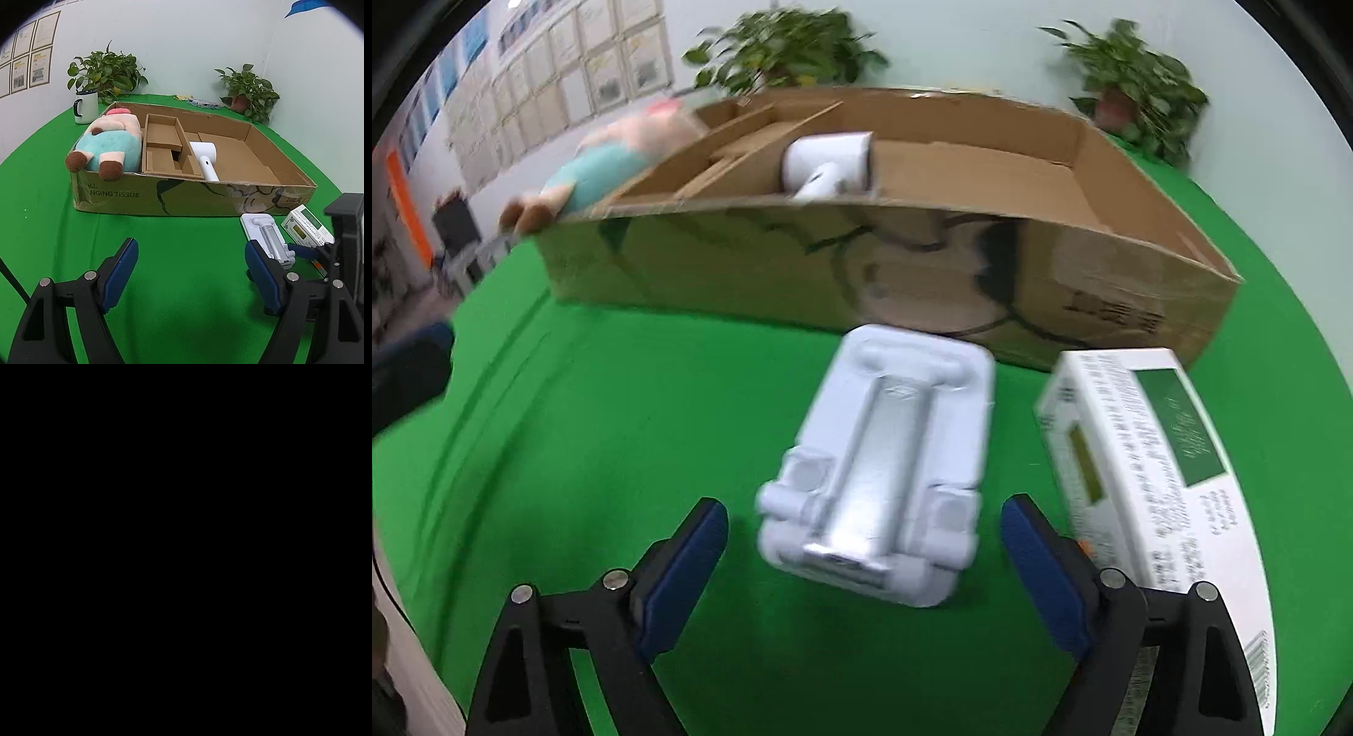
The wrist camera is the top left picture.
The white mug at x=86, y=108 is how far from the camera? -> Close to 46.2 cm.
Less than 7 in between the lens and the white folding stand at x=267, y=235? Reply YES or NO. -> NO
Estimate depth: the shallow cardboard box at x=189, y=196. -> The shallow cardboard box at x=189, y=196 sits about 22.4 cm away.
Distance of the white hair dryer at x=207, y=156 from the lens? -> Around 31.8 cm.
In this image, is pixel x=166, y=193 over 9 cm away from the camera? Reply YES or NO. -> YES
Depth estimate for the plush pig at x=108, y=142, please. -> I'd say 19.4 cm.
